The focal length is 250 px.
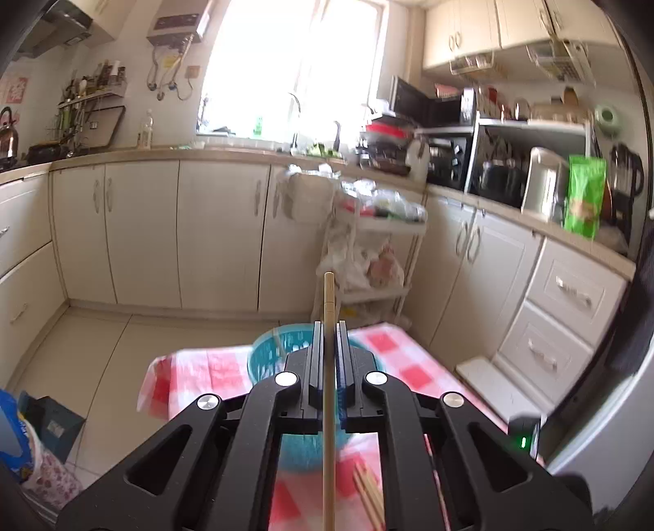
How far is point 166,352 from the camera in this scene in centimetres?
85.1

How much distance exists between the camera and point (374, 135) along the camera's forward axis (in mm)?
1215

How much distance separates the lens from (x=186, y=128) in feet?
3.75

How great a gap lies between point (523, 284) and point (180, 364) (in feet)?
3.17

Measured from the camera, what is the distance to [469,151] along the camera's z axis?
103.6cm

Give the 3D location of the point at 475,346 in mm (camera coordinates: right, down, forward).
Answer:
(592, 319, 831)

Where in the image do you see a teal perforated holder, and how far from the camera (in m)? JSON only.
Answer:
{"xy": [269, 351], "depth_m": 0.247}

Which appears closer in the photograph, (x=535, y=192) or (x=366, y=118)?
(x=535, y=192)

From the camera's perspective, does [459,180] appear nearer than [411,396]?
No

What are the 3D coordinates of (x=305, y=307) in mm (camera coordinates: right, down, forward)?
(-96, 206, 1215)

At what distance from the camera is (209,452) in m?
0.05

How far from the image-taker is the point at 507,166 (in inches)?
33.87

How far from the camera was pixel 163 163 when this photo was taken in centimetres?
77.1

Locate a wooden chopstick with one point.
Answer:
(329, 302)

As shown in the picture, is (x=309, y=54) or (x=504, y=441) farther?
(x=309, y=54)

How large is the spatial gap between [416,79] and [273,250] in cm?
152.3

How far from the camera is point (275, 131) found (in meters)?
1.37

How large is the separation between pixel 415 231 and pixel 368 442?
0.80 metres

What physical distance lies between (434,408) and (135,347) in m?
1.17
